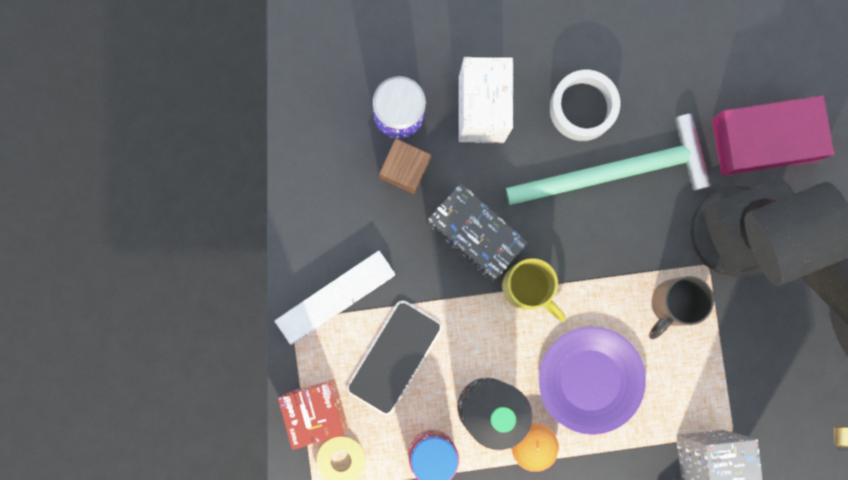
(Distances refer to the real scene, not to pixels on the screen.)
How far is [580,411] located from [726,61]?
0.567 meters

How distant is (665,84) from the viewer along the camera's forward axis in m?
2.135

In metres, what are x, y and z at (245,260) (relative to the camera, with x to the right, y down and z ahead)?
(-0.357, 0.041, 2.858)

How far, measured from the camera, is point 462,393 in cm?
205.7

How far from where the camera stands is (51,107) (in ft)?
9.416

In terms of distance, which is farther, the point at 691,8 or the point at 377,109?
the point at 691,8

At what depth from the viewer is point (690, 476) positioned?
2.024 metres

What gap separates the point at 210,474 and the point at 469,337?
0.934 meters

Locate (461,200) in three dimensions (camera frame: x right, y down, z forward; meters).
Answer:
(0.053, -0.056, 2.038)

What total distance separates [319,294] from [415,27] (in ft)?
1.393

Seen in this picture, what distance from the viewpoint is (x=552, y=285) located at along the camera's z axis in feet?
6.709

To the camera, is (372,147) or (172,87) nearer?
(372,147)

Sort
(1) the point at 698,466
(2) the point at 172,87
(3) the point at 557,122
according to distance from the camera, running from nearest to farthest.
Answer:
(1) the point at 698,466 < (3) the point at 557,122 < (2) the point at 172,87

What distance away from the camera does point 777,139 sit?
2.054 metres

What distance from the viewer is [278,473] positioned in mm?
2084

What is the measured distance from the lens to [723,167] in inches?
82.99

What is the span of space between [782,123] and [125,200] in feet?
4.518
